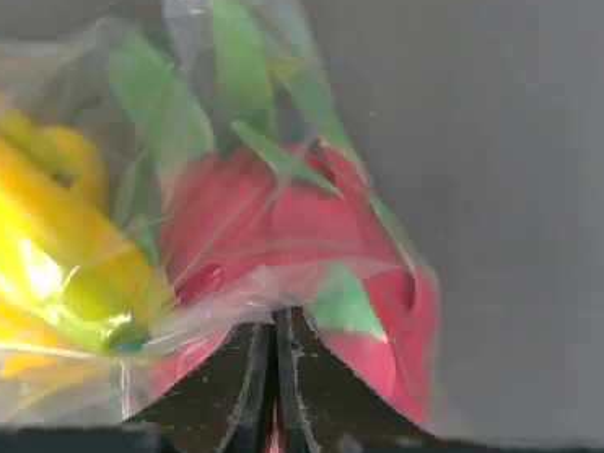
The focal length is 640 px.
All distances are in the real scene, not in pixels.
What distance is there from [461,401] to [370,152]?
0.10m

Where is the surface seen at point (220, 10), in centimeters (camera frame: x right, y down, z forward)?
(-3.3, -8.7, 25.5)

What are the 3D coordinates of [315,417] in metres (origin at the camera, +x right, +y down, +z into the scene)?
(0.002, 0.025, 0.084)

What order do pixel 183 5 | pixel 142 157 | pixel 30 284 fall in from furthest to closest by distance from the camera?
1. pixel 183 5
2. pixel 142 157
3. pixel 30 284

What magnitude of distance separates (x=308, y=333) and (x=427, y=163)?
0.475ft

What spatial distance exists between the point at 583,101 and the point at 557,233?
5.2 cm

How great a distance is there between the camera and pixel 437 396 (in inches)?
9.96

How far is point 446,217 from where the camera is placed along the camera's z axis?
0.25m

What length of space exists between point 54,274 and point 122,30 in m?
0.13

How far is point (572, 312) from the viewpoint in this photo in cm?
25.0

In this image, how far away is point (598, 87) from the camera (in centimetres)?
24.8

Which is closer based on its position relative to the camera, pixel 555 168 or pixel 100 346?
pixel 100 346

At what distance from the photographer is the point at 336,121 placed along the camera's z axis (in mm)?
252

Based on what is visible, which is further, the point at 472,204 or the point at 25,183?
the point at 472,204

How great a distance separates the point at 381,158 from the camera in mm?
253

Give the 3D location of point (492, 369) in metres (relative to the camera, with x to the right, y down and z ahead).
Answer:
(0.075, 0.056, 0.252)

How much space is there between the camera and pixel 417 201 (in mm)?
253

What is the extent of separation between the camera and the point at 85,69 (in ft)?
0.85

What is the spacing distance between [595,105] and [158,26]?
17.6 cm

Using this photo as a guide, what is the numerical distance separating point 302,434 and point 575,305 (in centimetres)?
20.2

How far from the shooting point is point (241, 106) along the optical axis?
24.6 cm

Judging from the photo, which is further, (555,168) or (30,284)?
(555,168)

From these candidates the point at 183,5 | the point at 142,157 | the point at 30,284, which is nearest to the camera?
the point at 30,284
